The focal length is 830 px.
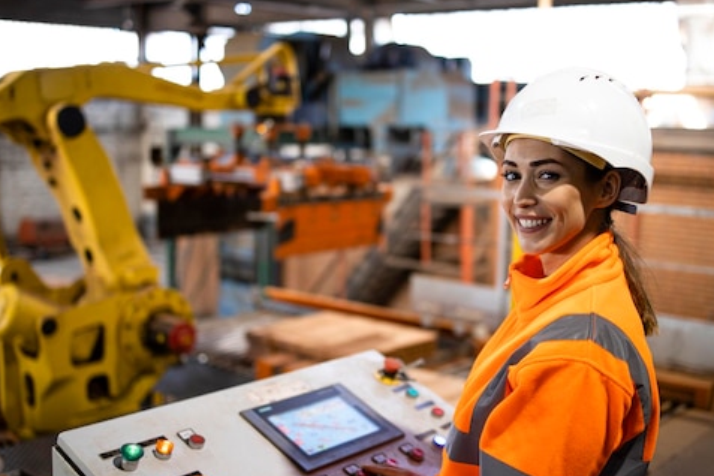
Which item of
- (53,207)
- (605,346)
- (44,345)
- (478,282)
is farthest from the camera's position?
(53,207)

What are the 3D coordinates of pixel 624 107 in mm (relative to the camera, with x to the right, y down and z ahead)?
(724, -354, 2246)

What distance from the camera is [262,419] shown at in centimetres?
301

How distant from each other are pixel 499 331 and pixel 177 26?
14.5 m

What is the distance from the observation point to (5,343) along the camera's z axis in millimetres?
5545

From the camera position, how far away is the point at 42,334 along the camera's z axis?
530cm

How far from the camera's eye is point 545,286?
7.03ft

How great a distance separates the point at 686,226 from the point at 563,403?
7.29 metres

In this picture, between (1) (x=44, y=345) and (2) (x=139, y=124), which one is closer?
(1) (x=44, y=345)

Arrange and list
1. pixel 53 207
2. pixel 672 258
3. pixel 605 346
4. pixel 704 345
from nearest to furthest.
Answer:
1. pixel 605 346
2. pixel 704 345
3. pixel 672 258
4. pixel 53 207

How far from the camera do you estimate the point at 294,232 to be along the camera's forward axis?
8.84m

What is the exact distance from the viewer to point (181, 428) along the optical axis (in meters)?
2.86

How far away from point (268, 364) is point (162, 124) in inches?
613

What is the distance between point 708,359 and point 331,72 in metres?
11.3

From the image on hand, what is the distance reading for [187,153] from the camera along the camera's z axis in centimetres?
1106

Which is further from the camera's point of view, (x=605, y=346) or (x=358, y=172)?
(x=358, y=172)

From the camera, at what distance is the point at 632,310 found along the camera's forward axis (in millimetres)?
2088

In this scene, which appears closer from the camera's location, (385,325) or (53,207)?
(385,325)

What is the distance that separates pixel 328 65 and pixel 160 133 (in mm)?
6269

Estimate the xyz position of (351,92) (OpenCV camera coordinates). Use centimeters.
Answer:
(-12, -300, 1712)

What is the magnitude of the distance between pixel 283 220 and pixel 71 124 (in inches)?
137

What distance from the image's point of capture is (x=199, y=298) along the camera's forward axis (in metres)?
11.8

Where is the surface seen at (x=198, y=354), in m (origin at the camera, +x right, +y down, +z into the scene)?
(-1.55, 1.14, 8.11)
